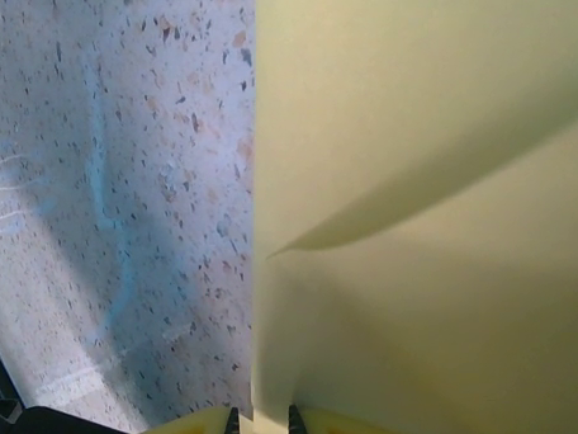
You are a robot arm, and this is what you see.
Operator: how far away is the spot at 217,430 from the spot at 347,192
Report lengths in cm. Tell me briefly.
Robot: Looks like 4.2 cm.
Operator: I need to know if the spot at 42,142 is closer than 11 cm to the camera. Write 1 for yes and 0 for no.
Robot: 0
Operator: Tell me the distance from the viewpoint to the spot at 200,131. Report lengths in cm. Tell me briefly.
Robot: Around 9.9 cm.
